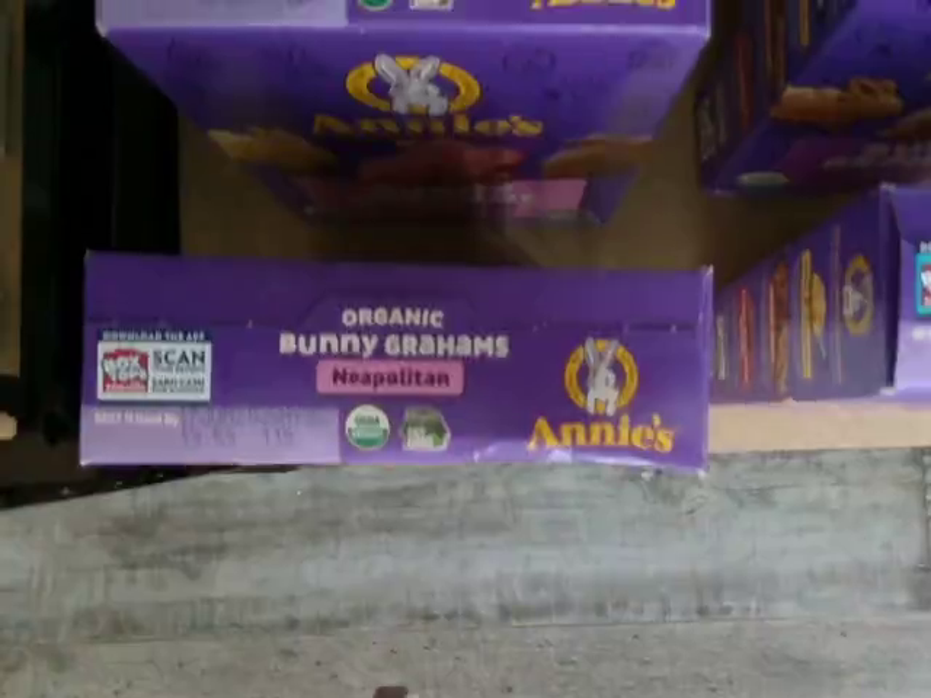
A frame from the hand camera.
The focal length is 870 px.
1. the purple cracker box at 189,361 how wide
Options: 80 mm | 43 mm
43 mm
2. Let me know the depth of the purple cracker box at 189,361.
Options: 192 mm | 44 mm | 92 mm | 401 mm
192 mm
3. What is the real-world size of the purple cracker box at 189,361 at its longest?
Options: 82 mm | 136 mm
136 mm
